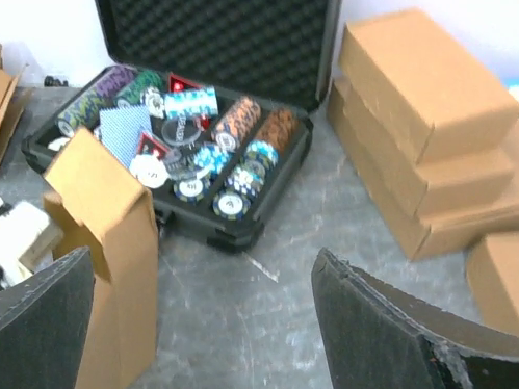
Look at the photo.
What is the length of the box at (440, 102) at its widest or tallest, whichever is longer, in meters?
0.188 m.

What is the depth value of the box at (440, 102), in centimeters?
Somewhere near 41.0 cm.

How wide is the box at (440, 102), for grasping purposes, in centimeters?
10.8 cm or so.

